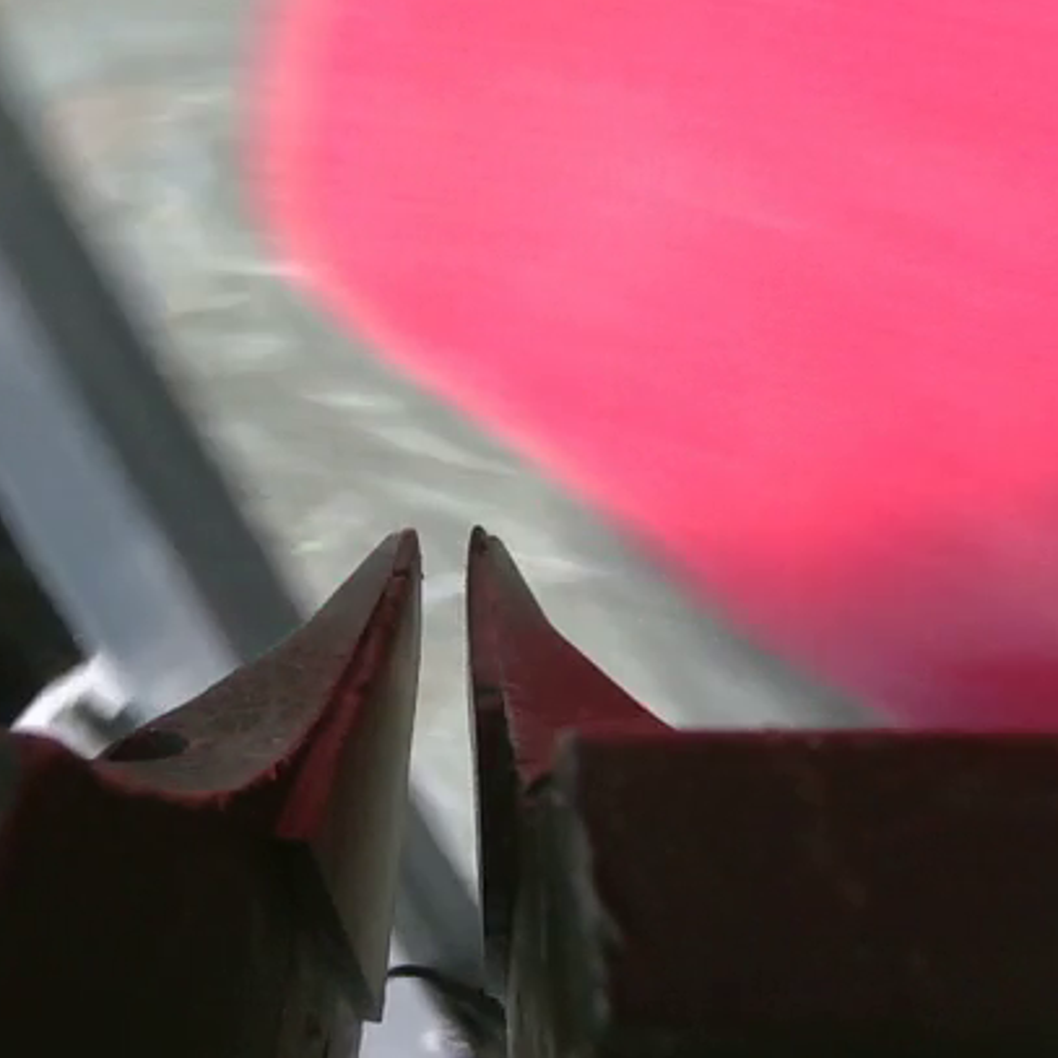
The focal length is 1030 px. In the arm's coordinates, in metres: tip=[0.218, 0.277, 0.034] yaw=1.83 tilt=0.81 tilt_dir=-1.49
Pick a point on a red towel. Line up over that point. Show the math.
Red towel: at (807, 165)
Going straight down, the gripper lands at: (556, 476)
Error right in the picture: about 0.031 m
Error up in the picture: about 0.066 m
Picture right, in the arm's axes = (cos(yaw), sin(yaw)) = (cos(1.83), sin(1.83)) = (-0.256, 0.967)
Picture up, in the arm's axes = (-sin(yaw), cos(yaw)) = (-0.967, -0.256)
Move = error right * picture right + error up * picture up = 0.031 * (-0.256, 0.967) + 0.066 * (-0.967, -0.256) = (-0.072, 0.013) m
New position = tip + move = (0.218, 0.277) + (-0.072, 0.013) = (0.146, 0.290) m
Length of the move = sqrt((-0.072)^2 + 0.013^2) = 0.073 m
Lined up before moving (within 0.02 m)? 0.073 >= 0.02, so no
